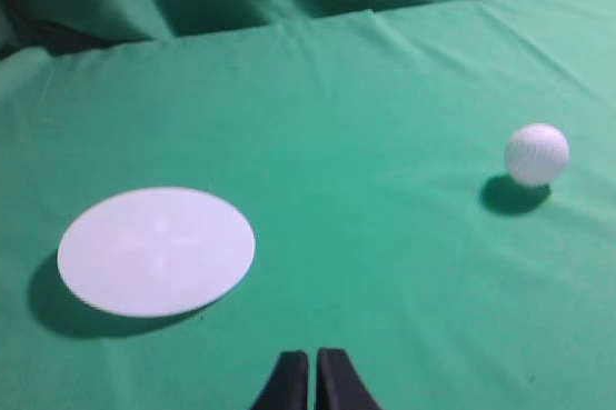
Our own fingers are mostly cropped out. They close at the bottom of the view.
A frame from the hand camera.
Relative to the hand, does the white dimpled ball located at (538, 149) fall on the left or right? right
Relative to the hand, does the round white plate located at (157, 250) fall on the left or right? left
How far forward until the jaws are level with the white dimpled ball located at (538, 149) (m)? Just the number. 0.250
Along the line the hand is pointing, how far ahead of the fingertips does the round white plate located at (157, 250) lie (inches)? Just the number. 8.5
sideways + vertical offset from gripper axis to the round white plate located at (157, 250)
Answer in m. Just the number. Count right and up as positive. (-0.096, -0.051)
